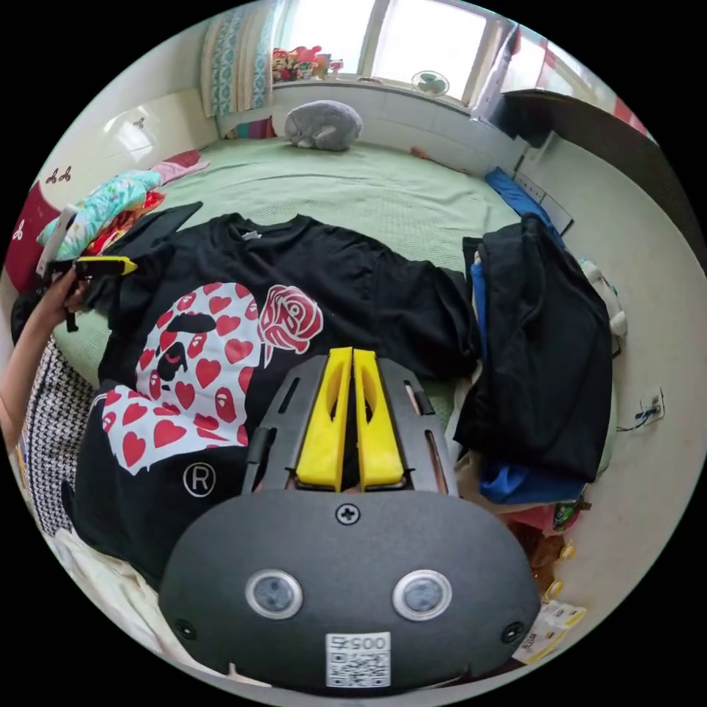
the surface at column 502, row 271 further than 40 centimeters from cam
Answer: No.
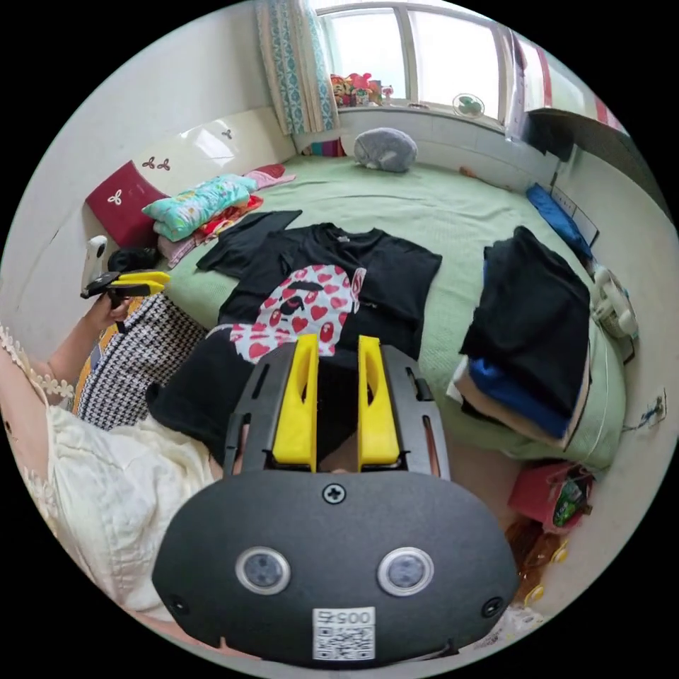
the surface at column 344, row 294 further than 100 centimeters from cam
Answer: No.
